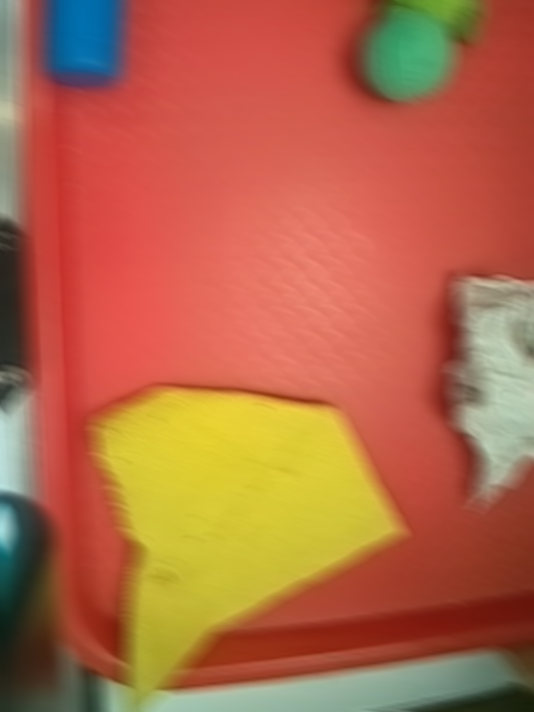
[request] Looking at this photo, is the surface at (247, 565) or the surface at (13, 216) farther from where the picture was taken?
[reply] the surface at (247, 565)
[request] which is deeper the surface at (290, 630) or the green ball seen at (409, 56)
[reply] the surface at (290, 630)
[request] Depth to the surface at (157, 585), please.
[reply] 295 mm
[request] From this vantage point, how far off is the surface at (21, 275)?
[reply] 252 mm
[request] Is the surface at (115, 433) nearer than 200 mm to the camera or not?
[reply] no
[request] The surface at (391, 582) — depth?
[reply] 320 mm
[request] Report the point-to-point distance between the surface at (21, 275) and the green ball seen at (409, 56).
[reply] 190 mm
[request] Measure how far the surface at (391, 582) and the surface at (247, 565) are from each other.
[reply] 73 mm
